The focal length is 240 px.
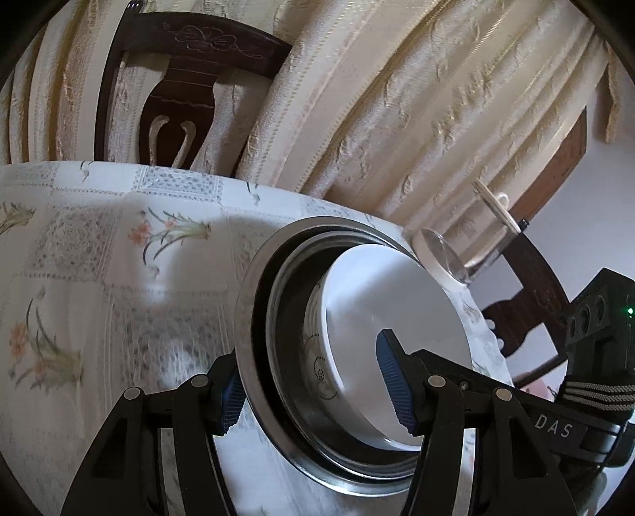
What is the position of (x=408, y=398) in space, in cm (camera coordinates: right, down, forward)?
(3.2, 4.7, 7.5)

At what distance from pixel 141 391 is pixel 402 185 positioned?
2.300 feet

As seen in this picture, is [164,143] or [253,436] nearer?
[253,436]

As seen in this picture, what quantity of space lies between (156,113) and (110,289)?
1.372 ft

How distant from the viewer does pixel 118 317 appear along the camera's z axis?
121 millimetres

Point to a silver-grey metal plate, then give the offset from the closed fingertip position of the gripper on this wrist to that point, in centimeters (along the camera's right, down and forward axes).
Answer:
(254, 316), offset (-2.6, -1.5, -3.5)

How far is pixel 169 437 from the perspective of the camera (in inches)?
3.82

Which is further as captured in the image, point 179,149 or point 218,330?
point 179,149

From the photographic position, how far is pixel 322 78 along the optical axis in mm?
321

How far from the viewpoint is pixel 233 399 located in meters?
0.079

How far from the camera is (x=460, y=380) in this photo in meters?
0.101

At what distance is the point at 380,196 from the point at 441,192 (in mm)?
280

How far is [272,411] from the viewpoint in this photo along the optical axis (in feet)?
0.254

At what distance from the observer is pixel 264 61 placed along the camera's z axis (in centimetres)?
32.9

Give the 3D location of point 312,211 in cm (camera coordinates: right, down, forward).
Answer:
(-0.8, -7.5, 31.5)

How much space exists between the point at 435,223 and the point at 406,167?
0.817 ft

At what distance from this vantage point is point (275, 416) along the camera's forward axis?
7.7 cm

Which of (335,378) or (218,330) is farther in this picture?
(218,330)
